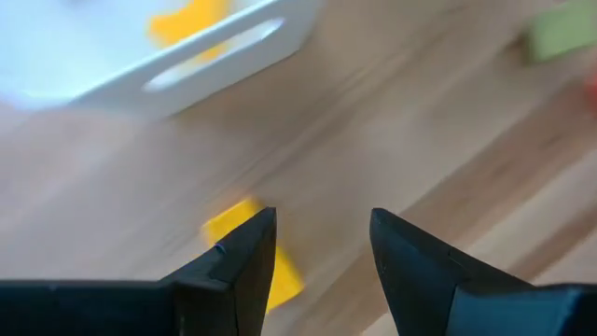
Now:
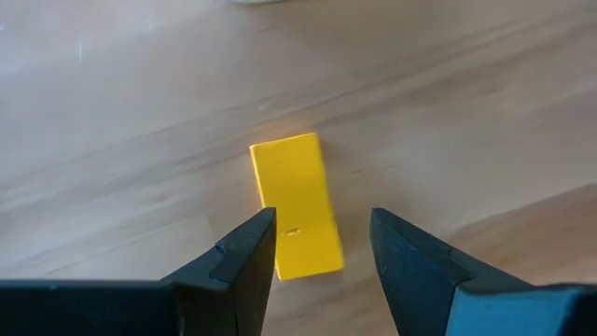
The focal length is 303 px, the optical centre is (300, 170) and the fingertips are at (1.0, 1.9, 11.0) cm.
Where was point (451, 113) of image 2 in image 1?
[352, 141]
